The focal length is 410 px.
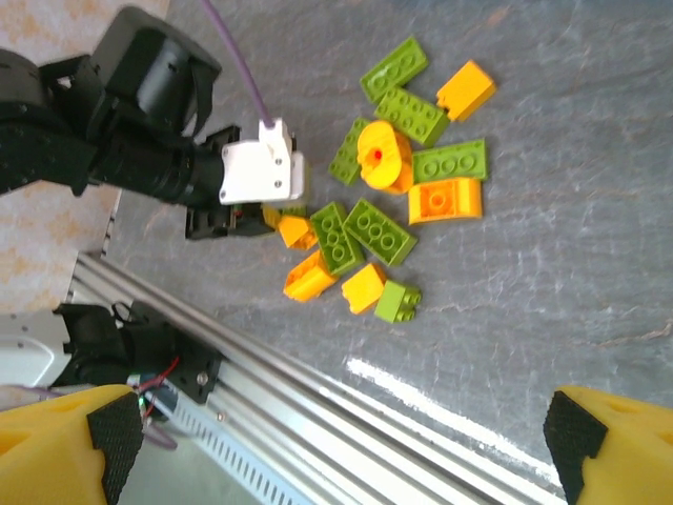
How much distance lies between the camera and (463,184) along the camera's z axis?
1.095 feet

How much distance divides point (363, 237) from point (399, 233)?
1.39 inches

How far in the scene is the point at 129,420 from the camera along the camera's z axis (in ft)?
0.293

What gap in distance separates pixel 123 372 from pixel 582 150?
49.7cm

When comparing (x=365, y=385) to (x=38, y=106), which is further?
(x=365, y=385)

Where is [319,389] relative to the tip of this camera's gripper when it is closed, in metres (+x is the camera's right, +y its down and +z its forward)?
(-0.022, 0.106, 0.320)

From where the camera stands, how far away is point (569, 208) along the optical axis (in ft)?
1.004

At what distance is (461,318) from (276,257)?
21.7 centimetres

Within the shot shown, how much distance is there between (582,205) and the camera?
0.301 m

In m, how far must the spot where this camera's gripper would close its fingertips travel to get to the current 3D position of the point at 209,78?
0.266

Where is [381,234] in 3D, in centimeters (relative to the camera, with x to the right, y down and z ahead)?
(3.6, -1.3, 36.7)

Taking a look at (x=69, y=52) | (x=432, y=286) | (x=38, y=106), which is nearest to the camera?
(x=38, y=106)

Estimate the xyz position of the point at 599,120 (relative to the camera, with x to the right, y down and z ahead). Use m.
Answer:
(0.192, -0.095, 0.301)

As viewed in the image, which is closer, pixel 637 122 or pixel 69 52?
pixel 637 122

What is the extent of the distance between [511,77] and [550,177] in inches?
3.67

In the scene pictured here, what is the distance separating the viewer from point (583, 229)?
300mm

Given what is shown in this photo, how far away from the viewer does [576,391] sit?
84mm

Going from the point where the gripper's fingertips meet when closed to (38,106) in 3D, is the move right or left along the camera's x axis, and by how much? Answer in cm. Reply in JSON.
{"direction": "left", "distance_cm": 17.7}

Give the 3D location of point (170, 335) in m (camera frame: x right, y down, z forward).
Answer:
(-0.216, 0.109, 0.520)

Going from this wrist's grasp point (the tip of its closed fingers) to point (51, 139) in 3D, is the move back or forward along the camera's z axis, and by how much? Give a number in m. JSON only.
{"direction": "forward", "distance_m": 0.154}

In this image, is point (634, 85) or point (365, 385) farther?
point (365, 385)

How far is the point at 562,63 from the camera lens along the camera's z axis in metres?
0.320

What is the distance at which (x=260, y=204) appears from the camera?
386mm

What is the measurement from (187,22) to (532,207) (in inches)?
22.75

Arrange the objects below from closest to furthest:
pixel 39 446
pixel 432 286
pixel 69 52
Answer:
pixel 39 446, pixel 432 286, pixel 69 52

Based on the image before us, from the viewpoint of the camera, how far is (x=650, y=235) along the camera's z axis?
277 mm

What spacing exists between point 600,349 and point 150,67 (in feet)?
1.189
